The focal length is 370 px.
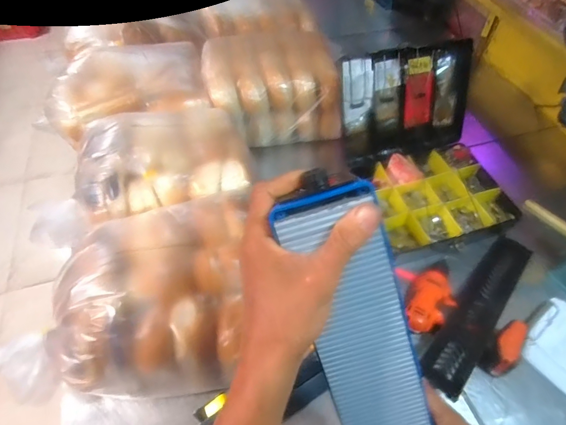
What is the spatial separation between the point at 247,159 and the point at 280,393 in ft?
1.76

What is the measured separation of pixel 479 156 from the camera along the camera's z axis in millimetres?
968

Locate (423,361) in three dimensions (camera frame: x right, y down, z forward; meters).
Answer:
(0.213, 0.225, 0.543)

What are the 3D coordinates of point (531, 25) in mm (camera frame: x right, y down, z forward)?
(630, -474, 892)

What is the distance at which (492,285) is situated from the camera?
65.1 centimetres

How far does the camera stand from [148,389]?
493 millimetres

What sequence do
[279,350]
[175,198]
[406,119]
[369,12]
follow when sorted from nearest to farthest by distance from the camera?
[279,350]
[175,198]
[406,119]
[369,12]

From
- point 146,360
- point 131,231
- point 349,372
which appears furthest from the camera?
point 131,231

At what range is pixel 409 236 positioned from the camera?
2.364 ft

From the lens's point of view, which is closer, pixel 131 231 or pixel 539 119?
pixel 131 231

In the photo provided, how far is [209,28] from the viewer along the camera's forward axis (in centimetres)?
94.1

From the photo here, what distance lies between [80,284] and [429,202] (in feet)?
2.08

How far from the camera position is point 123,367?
46.5cm

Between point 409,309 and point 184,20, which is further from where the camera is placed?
point 184,20

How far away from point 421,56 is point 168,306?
676mm

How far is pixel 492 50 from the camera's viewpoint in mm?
1072

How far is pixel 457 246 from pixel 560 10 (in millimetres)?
619

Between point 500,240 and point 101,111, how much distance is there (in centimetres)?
84.0

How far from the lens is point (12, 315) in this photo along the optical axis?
1324 millimetres

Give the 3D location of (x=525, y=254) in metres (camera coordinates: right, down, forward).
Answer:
(0.491, 0.084, 0.713)

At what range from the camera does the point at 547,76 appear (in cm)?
91.5
